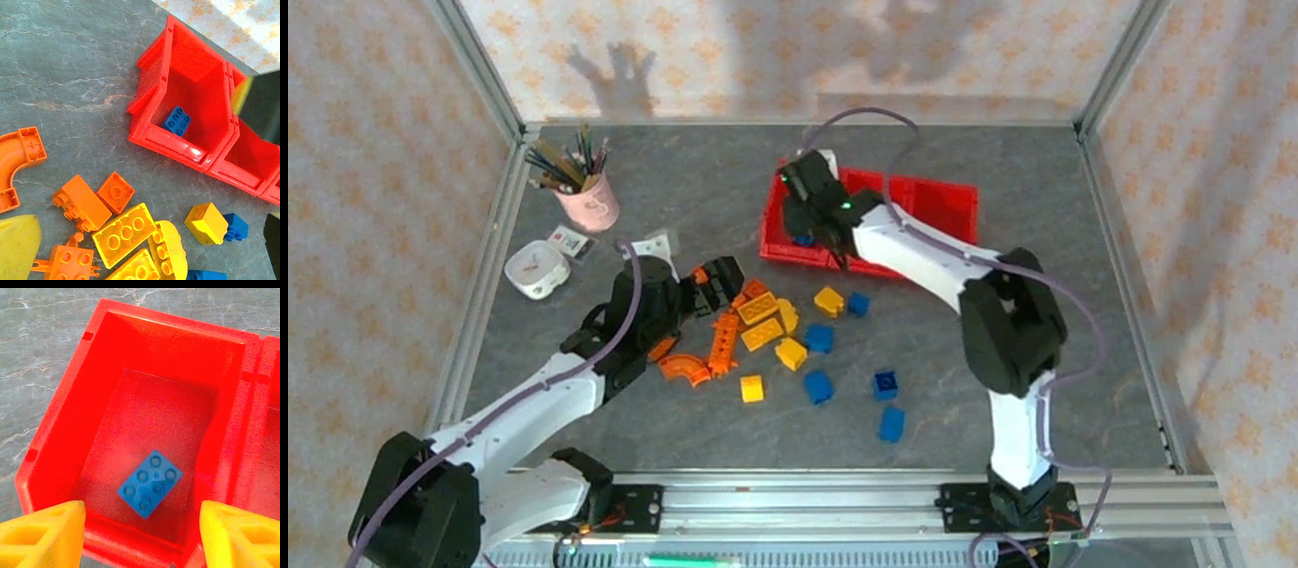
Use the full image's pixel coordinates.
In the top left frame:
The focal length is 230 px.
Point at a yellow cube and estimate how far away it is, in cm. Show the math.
Pixel: (206, 222)
Edges: (194, 235), (221, 214)
Size in the image = sqrt((221 - 194)^2 + (235 - 214)^2) = 34 px
Physical size ≈ 4.4 cm
Depth = focal length * physical size / size in the image = 230 * 4.4 / 34 = 29.8 cm
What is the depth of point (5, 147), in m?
0.193
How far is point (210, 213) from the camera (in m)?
0.281
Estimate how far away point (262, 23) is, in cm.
55.3
